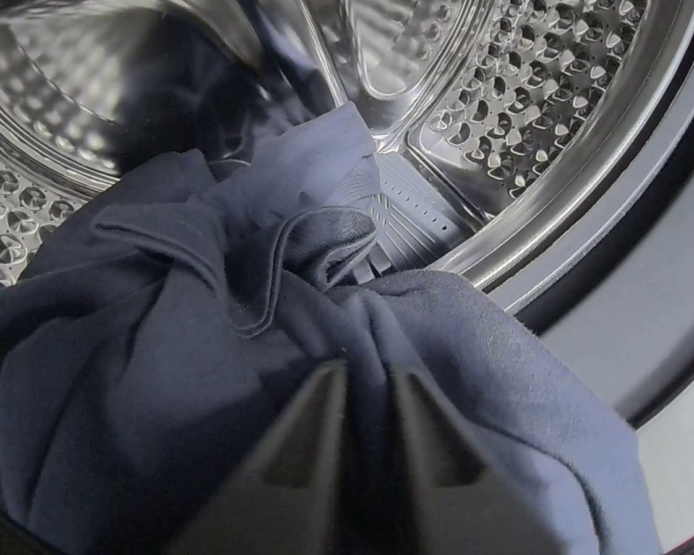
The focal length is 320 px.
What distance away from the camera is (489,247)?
0.133 metres

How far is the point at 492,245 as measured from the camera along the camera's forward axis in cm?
13.3

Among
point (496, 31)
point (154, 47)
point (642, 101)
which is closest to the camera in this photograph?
point (642, 101)

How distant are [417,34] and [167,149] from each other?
0.258m

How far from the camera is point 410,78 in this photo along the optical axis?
27.1 centimetres

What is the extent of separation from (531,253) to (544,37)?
204 mm

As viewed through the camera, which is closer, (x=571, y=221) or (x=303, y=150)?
(x=571, y=221)

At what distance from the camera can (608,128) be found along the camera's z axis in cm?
9.9

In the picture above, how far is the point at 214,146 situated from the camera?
262 mm

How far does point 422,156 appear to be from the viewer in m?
0.286

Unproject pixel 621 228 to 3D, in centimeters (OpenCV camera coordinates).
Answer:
(10.2, -1.3, 9.5)

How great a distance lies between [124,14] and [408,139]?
275mm

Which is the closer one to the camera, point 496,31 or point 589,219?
point 589,219

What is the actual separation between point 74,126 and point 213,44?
0.135m

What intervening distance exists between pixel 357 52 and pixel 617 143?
22.5 centimetres

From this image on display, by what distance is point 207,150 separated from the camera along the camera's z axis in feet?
0.861

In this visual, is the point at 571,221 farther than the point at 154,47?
No

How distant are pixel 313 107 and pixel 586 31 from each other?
0.752ft

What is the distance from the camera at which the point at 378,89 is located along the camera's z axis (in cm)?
27.2

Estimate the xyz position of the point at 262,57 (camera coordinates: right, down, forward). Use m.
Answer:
(-0.068, -0.165, 0.204)

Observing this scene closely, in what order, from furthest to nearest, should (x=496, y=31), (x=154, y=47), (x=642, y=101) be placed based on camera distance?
(x=496, y=31) > (x=154, y=47) > (x=642, y=101)

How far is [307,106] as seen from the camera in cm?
24.6

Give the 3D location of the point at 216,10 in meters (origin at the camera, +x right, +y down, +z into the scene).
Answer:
(-0.095, -0.180, 0.164)
